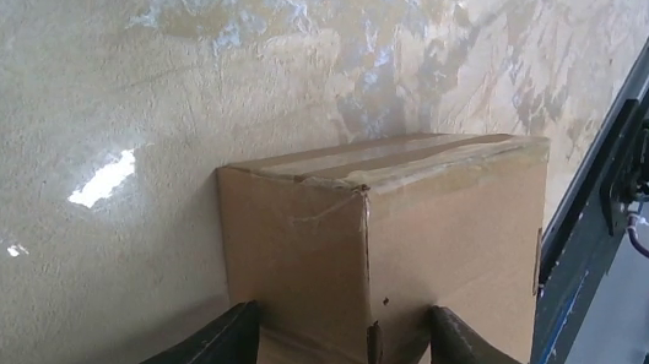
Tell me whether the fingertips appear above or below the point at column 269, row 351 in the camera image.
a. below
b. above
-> b. above
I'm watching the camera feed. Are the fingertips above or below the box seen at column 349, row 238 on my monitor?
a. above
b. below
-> b. below
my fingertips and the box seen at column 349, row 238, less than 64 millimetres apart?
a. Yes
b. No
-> a. Yes
